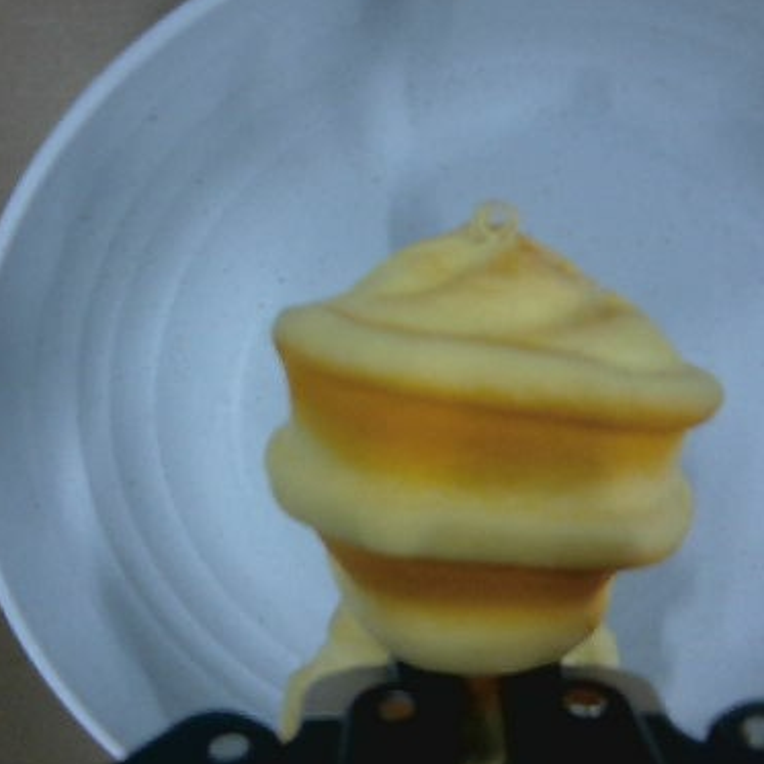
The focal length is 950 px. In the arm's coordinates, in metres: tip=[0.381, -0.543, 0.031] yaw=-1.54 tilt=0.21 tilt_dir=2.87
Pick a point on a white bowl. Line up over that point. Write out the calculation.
White bowl: at (762, 125)
Going straight down, the gripper lands at: (460, 510)
Offset right in the picture ≈ 0.052 m
Offset up in the picture ≈ 0.078 m
Picture right, in the arm's axes = (cos(yaw), sin(yaw)) = (cos(-1.54), sin(-1.54)) = (0.031, -1.000)
Picture up, in the arm's axes = (-sin(yaw), cos(yaw)) = (1.000, 0.031)
Move = offset right * picture right + offset up * picture up = 0.052 * (0.031, -1.000) + 0.078 * (1.000, 0.031) = (0.080, -0.050) m
Target = tip + move = (0.381, -0.543) + (0.080, -0.050) = (0.461, -0.593) m
Length of the move = sqrt(0.080^2 + (-0.050)^2) = 0.094 m
Lined up before the move (within 0.02 m)? 0.094 >= 0.02, so no
